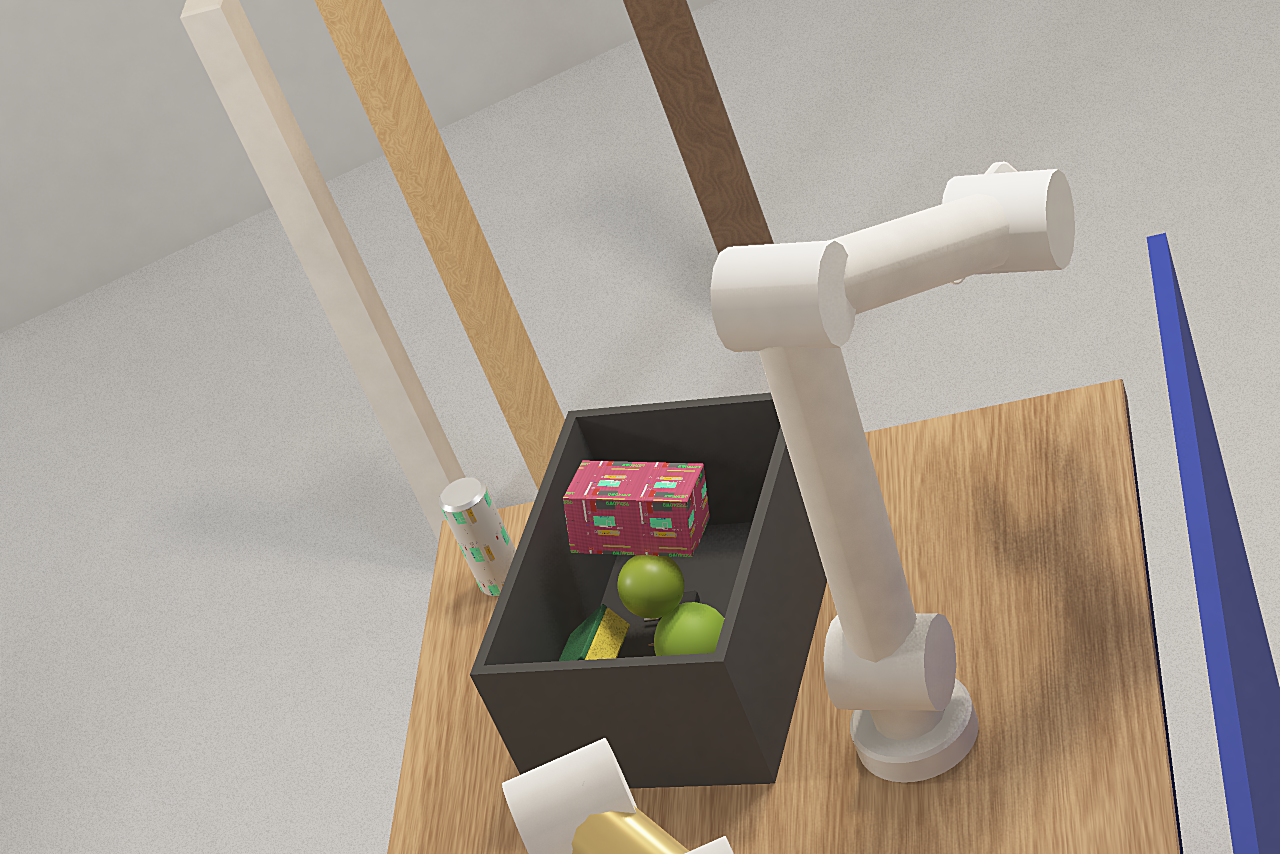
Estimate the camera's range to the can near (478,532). 2.9 meters.
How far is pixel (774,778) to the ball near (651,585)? 0.2 meters.
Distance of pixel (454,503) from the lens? 2.9 meters.
